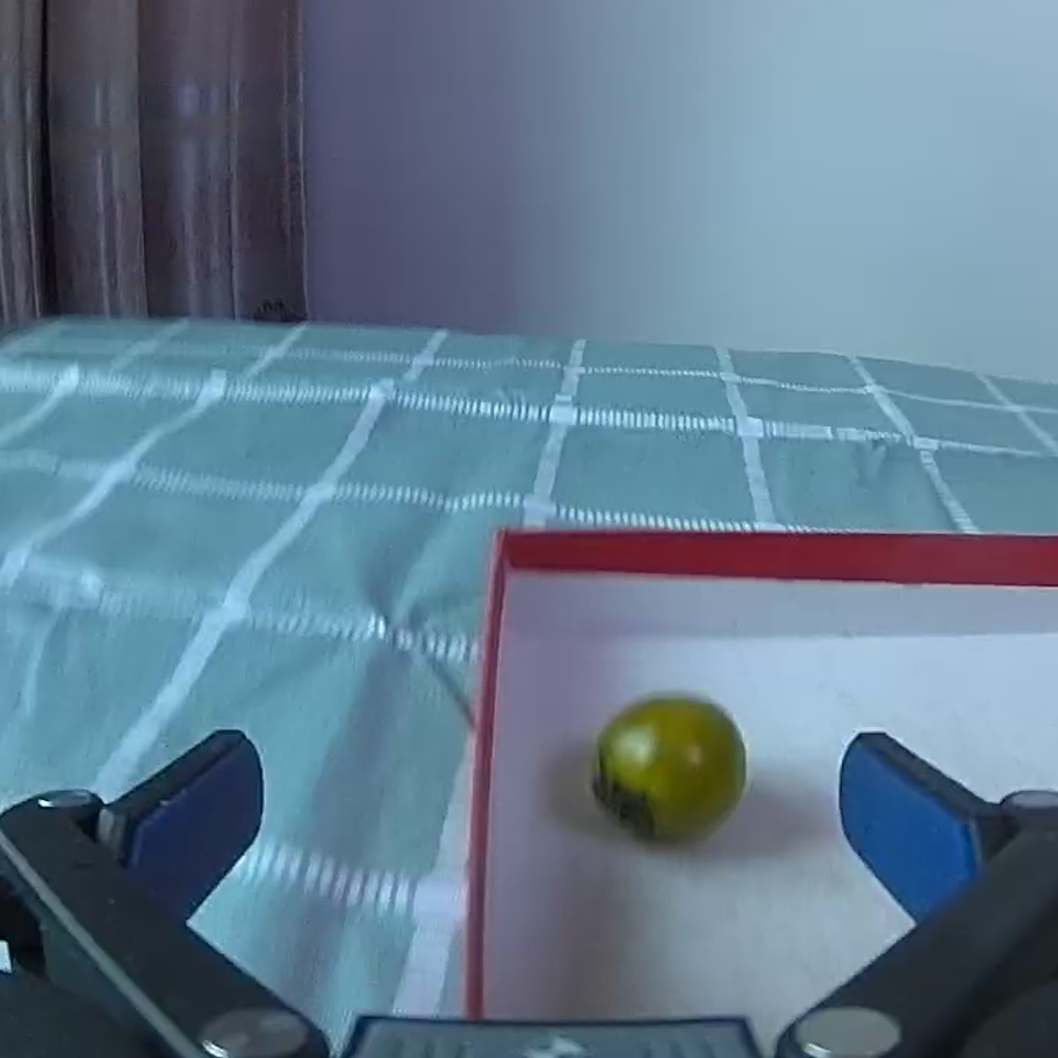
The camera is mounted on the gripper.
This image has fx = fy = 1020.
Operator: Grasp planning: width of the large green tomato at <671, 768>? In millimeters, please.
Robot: 34 millimeters
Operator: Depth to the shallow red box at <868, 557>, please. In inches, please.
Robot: 12.0 inches
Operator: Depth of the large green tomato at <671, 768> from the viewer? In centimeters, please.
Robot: 21.0 centimeters
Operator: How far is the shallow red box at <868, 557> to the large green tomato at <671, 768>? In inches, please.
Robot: 5.0 inches
